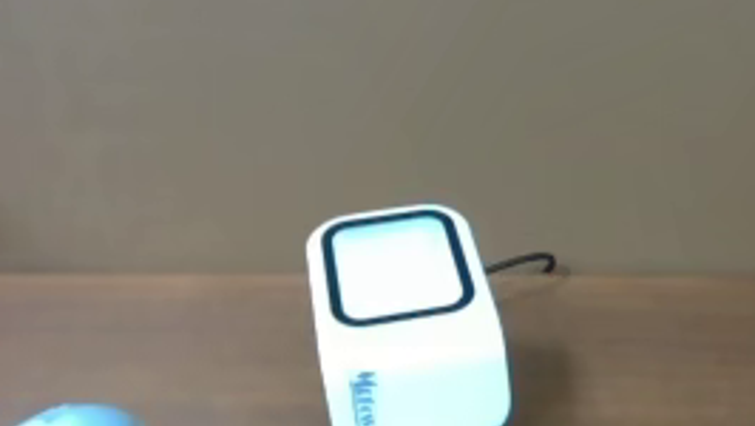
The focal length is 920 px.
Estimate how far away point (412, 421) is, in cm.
45.0
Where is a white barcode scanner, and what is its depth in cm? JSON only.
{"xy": [401, 299], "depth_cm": 46.2}
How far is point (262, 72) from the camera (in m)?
0.63
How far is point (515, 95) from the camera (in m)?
0.60
